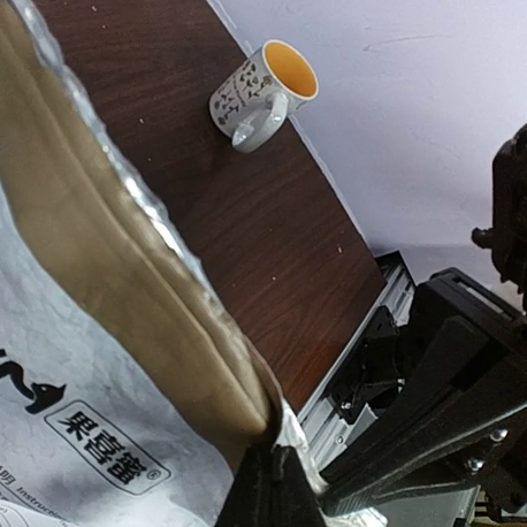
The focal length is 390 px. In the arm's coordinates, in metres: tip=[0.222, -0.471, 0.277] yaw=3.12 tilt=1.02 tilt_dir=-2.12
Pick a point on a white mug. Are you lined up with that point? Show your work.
White mug: pixel (275, 81)
Going straight down, the gripper lands at: (70, 419)
Error right in the image ~ 0.117 m
Error up in the image ~ 0.347 m
Image right, in the arm's axes = (cos(yaw), sin(yaw)) = (cos(3.12), sin(3.12)) = (-1.000, 0.022)
Image up, in the arm's axes = (-sin(yaw), cos(yaw)) = (-0.022, -1.000)
Move = error right * image right + error up * image up = 0.117 * (-1.000, 0.022) + 0.347 * (-0.022, -1.000) = (-0.125, -0.344) m
New position = tip + move = (0.222, -0.471) + (-0.125, -0.344) = (0.097, -0.815) m
Length of the move = sqrt((-0.125)**2 + (-0.344)**2) = 0.366 m
Lined up (within 0.02 m)? 0.366 >= 0.02, so no
